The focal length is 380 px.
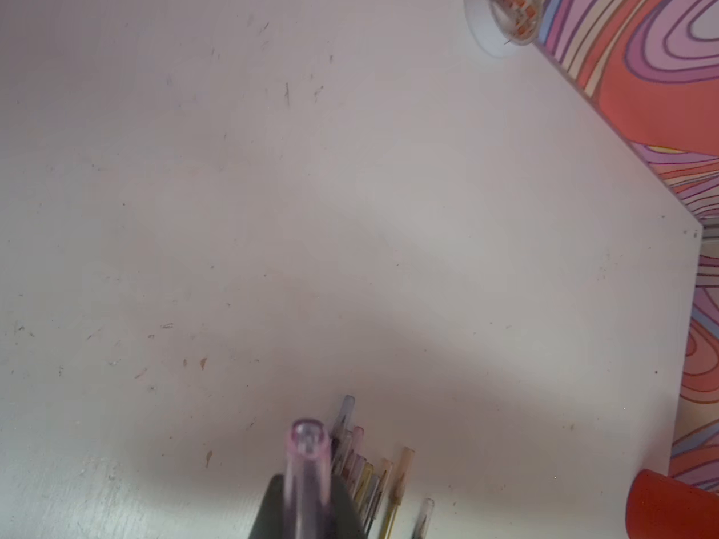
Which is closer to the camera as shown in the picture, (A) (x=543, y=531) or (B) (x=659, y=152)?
(A) (x=543, y=531)

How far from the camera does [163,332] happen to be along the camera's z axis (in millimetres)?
235

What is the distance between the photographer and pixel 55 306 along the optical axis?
200mm

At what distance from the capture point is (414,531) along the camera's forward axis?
36.7 cm

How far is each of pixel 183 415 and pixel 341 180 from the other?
20.7 centimetres

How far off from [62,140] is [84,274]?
0.07 metres

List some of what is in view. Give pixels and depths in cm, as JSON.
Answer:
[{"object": "pale pink translucent protective cover", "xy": [310, 449], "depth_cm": 8.5}, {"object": "tape roll", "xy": [504, 1], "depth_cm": 42.2}]

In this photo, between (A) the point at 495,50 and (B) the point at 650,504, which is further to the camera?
(B) the point at 650,504

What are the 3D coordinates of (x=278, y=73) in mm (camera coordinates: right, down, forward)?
(-63, -138, 288)

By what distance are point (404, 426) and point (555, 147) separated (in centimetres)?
36.5

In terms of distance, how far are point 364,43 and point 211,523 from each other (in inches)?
14.71

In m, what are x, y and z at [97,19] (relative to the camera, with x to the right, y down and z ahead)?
(-0.160, -0.143, 0.216)

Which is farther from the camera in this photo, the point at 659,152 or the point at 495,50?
the point at 659,152

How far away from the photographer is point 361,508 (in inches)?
12.91

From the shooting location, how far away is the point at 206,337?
0.25m

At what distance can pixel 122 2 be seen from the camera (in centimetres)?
22.4

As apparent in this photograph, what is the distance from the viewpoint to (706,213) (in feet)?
2.61

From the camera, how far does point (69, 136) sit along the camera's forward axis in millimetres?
206
